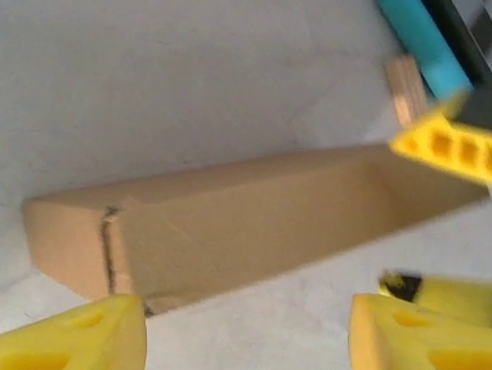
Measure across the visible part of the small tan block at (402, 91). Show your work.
True size ~ 3.2 cm
Edges: (391, 95), (423, 86)
Size in the image = sqrt((423 - 391)**2 + (95 - 86)**2) = 33 px
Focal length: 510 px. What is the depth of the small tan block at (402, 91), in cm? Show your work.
Distance from the camera = focal length * true size / size in the image = 510 * 3.2 / 33 = 49.5 cm
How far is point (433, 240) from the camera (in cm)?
47.6
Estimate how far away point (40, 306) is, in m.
0.280
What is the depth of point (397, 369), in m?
0.066
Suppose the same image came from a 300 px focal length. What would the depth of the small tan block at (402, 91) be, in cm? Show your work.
Distance from the camera = focal length * true size / size in the image = 300 * 3.2 / 33 = 29.1 cm
